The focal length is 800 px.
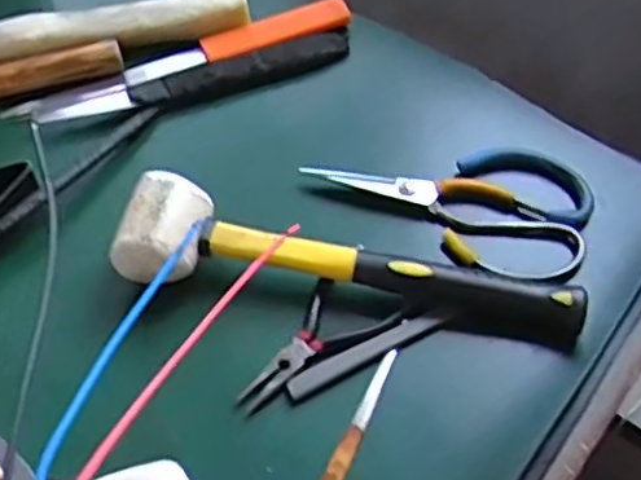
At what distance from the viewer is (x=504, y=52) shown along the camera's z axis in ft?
3.286

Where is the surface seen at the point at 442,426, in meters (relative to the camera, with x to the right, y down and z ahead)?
(0.071, 0.109, 0.461)

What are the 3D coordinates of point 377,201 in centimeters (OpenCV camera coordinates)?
(3.9, -2.6, 54.4)

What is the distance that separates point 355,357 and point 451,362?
59 mm

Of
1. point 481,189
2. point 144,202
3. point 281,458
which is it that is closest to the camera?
point 281,458

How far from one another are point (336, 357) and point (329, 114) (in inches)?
8.15

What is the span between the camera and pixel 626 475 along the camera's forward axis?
691mm

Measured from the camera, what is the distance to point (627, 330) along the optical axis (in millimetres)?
493

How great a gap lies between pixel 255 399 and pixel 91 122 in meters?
0.253

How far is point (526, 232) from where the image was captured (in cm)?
53.9

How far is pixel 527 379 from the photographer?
47.8cm

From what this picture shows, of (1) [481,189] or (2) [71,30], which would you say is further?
(2) [71,30]

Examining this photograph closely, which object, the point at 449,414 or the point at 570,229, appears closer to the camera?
the point at 449,414

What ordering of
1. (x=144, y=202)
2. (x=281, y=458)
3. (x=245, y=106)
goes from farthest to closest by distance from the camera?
(x=245, y=106) > (x=144, y=202) > (x=281, y=458)

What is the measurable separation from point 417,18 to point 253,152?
53.5 centimetres

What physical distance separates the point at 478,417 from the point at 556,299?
0.278ft

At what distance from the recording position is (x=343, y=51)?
0.624 meters

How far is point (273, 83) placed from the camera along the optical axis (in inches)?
23.75

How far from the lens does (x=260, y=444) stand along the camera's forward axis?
444mm

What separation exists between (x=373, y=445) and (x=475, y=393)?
2.84 inches

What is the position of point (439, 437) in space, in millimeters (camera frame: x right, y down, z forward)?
(69, 114, 456)

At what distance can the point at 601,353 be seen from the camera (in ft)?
1.586
